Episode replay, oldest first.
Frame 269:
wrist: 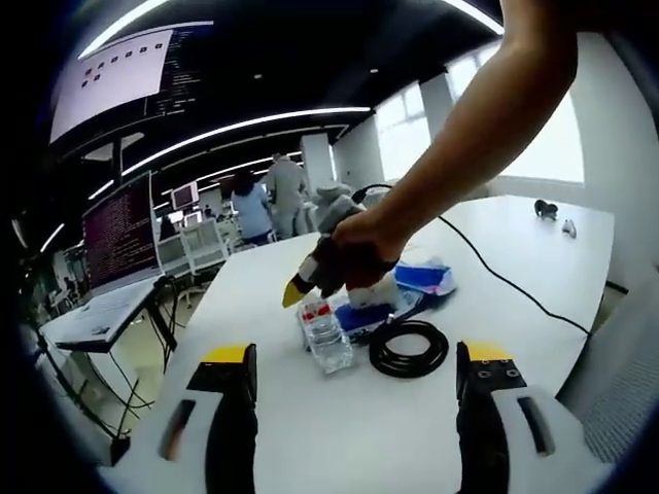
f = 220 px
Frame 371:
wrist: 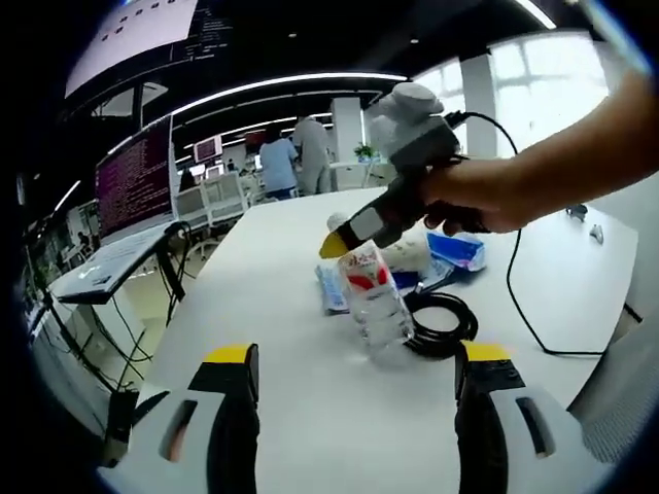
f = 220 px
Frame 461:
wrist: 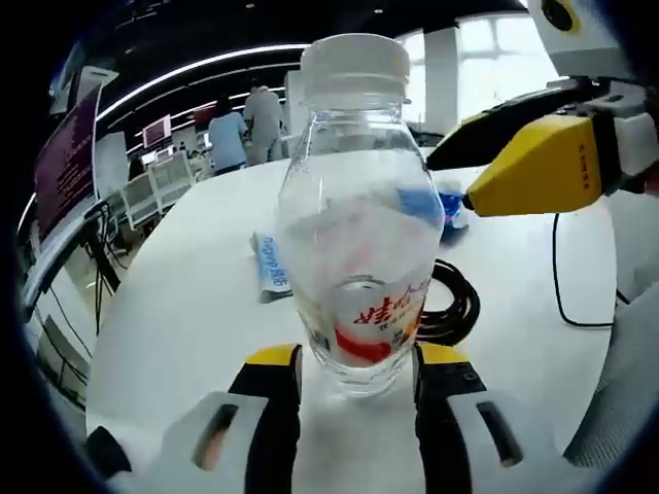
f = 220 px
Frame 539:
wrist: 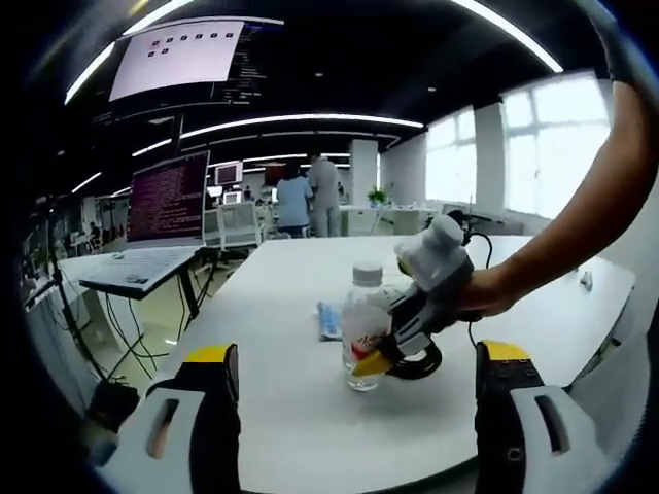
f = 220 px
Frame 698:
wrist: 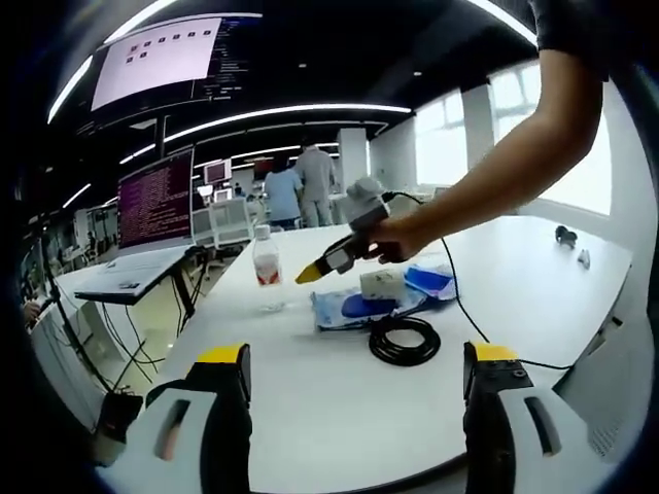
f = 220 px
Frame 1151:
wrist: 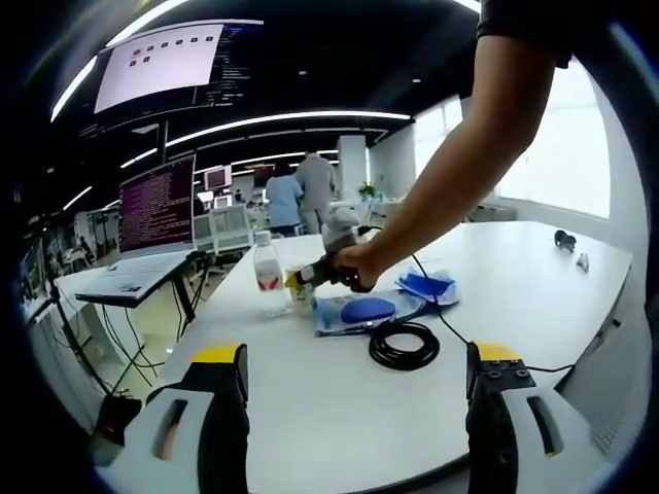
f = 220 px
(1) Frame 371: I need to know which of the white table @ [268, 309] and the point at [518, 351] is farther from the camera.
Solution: the white table @ [268, 309]
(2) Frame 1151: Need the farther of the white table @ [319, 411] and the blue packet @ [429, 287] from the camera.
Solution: the blue packet
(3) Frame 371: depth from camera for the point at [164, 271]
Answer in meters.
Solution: 0.46 m
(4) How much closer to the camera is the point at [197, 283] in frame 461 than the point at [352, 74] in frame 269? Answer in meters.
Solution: 2.44 m
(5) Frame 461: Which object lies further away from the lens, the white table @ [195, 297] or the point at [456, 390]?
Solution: the white table @ [195, 297]
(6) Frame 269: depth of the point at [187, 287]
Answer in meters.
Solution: 2.34 m
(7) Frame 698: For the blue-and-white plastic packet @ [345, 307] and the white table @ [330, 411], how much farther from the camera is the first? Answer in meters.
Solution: 0.21 m
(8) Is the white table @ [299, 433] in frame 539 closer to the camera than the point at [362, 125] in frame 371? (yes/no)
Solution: yes
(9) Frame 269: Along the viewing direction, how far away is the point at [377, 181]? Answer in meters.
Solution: 4.95 m
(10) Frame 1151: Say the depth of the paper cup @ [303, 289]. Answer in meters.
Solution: 0.44 m
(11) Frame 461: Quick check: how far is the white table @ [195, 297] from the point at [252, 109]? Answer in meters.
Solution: 2.58 m
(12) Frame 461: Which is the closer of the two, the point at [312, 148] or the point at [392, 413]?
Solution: the point at [312, 148]
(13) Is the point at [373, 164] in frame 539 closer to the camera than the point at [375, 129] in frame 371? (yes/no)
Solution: no
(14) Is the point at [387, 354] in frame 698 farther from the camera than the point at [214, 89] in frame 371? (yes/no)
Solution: no
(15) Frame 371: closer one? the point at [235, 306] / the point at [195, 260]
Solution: the point at [235, 306]
